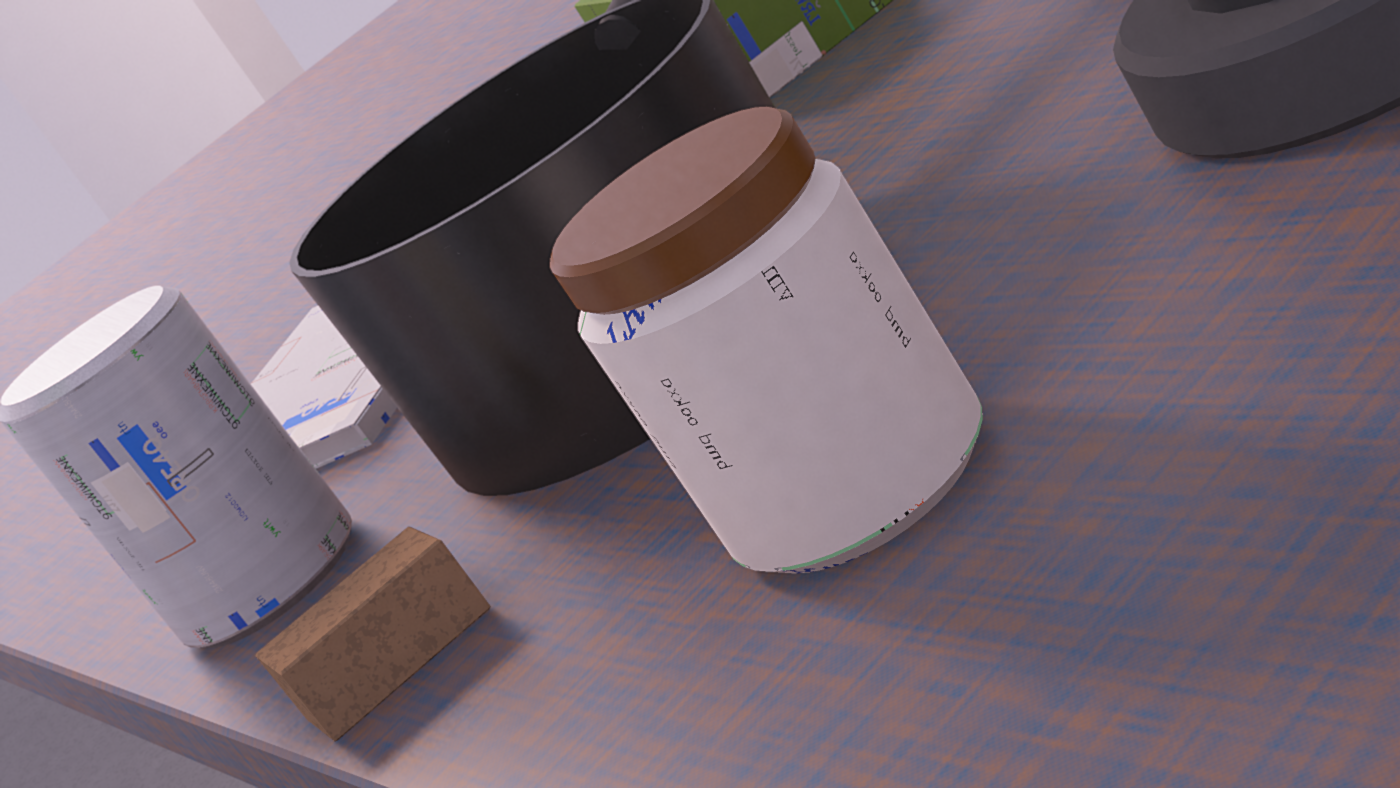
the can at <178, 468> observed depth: 69.3cm.
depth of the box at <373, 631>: 60.7cm.
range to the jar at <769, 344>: 49.3cm.
